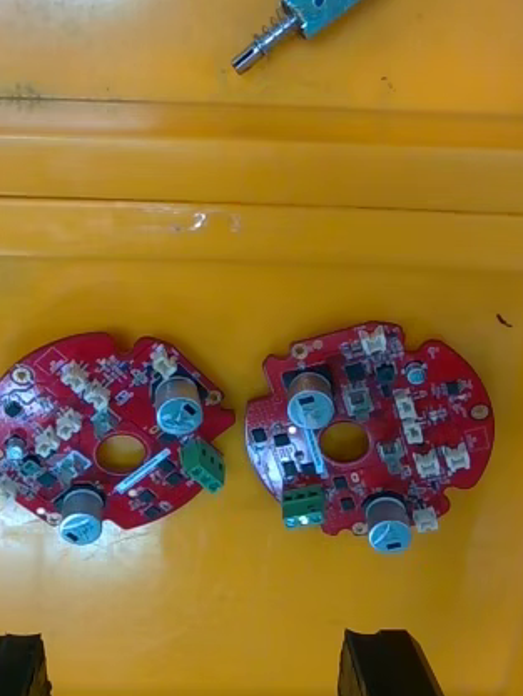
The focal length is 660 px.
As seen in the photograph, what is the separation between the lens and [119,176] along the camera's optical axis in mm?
155

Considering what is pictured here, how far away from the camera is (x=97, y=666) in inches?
11.98

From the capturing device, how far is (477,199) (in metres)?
0.165

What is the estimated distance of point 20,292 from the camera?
0.228m

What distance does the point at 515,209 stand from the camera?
16.7 centimetres

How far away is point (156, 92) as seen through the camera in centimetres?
20.7

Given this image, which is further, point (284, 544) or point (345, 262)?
point (284, 544)

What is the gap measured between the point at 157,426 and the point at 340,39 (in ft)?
0.479

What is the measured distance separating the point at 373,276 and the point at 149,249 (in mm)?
102

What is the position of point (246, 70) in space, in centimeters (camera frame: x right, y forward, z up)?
(-0.5, 20.2, 8.6)

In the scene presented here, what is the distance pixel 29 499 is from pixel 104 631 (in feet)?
0.280

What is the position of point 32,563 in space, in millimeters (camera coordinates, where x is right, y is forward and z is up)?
(-99, 276, -93)

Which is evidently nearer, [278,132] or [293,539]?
[278,132]

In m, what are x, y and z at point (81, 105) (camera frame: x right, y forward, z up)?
(-0.057, 0.203, 0.077)

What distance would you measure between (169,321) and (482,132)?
11.8 cm

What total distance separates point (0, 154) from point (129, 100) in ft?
0.227

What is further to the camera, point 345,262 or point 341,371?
point 341,371

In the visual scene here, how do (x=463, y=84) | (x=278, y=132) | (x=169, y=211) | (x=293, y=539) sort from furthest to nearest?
1. (x=293, y=539)
2. (x=463, y=84)
3. (x=278, y=132)
4. (x=169, y=211)

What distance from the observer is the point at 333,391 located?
0.804 ft

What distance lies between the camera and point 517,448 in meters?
0.274

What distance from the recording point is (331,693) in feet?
1.061

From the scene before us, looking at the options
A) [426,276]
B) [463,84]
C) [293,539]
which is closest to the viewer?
[463,84]
